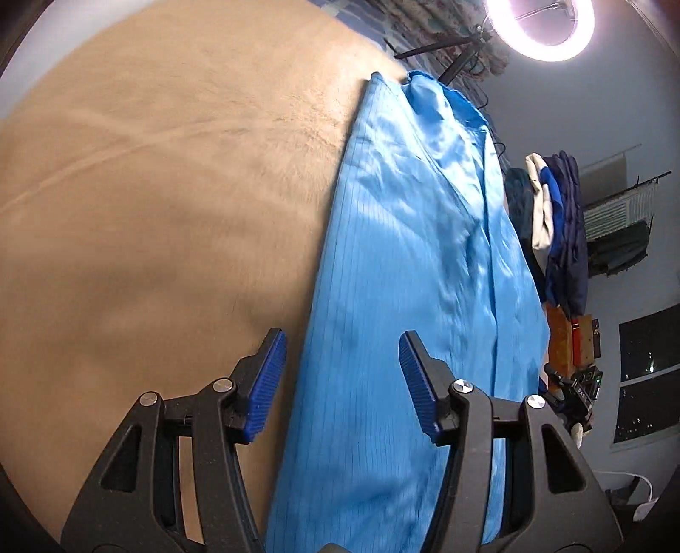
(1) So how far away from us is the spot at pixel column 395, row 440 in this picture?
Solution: 0.132 metres.
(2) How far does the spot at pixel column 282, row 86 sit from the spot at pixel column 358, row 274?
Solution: About 0.144 metres apart.
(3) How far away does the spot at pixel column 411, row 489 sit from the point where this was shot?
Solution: Approximately 0.130 metres.
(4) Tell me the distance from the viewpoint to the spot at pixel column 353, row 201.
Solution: I'd say 0.158 metres.
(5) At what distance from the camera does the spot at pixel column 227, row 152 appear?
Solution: Maybe 0.118 metres.
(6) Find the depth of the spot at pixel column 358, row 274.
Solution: It's about 0.141 metres away.
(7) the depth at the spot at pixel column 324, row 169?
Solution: It's roughly 0.156 metres from the lens.
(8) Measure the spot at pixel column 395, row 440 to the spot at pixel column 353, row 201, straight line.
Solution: Straight line: 0.149 metres.
